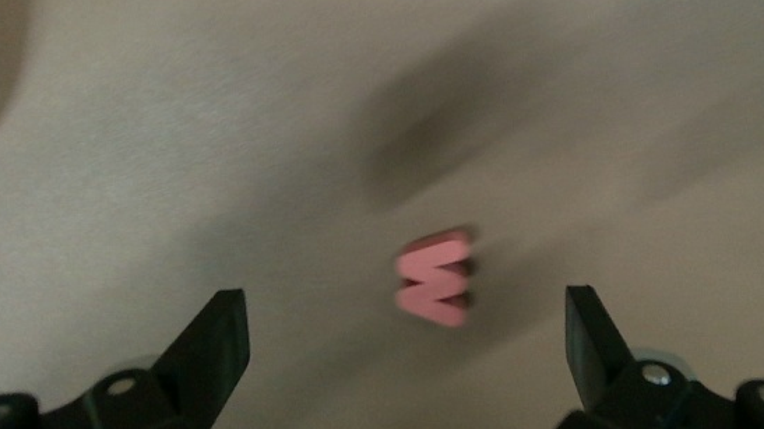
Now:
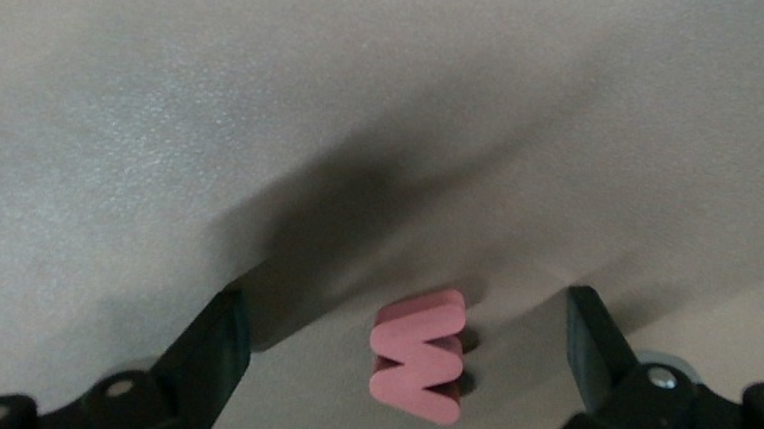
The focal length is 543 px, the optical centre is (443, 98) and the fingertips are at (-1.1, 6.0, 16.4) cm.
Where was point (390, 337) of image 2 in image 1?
[411, 264]
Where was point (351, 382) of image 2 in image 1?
[379, 294]
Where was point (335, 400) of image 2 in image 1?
[366, 308]
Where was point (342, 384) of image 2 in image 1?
[372, 296]
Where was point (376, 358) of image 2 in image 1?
[399, 279]
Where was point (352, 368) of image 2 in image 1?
[380, 283]
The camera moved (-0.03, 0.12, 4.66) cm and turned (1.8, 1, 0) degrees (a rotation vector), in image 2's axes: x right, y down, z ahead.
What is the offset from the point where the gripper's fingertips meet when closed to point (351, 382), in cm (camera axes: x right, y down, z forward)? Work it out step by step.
In image 1: (379, 294)
Lens distortion: small
Corrected for the turn = (379, 294) rotated by (-1.8, -1, 0) degrees = (369, 314)
Disparity in y = 314 - 382 = -68 px
Pixels from centre = 314 - 98 = 216 px
Depth = (focal length × move down - pixels from centre × move ahead) / disparity = (543 × 0.12 - 216 × 4.66) / (-68) = (65.16 - 1006.56) / (-68) = -941.4 / (-68) = 13.8 cm
Right of the camera = (x - centre x) × depth / focal length = (351 - 443) × 13.8 / 543 = -2.3 cm
Down from the camera = (y - centre y) × depth / focal length = (382 - 98) × 13.8 / 543 = 7.2 cm
Offset = (right, down, depth) - fingertips = (-2.3, 7.2, 13.8) - (-1.1, 6.0, 16.4) = (-1.2, 1.2, -2.6) cm
Between the fingers? maybe
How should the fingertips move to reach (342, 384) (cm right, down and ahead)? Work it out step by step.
In image 1: (372, 296)
Lens distortion: small
Corrected for the turn = (372, 296) rotated by (-1.8, -1, 0) degrees = (361, 316)
Disparity in y = 316 - 384 = -68 px
Pixels from centre = 316 - 98 = 218 px
Depth = (focal length × move down - pixels from centre × move ahead) / disparity = (543 × 0.12 - 218 × 4.66) / (-68) = (65.16 - 1015.88) / (-68) = -950.72 / (-68) = 14.0 cm
Right of the camera = (x - centre x) × depth / focal length = (342 - 443) × 14.0 / 543 = -2.6 cm
Down from the camera = (y - centre y) × depth / focal length = (384 - 98) × 14.0 / 543 = 7.4 cm
Offset = (right, down, depth) - fingertips = (-2.6, 7.4, 14.0) - (-1.1, 6.0, 16.4) = (-1.5, 1.4, -2.4) cm
Between the fingers? maybe
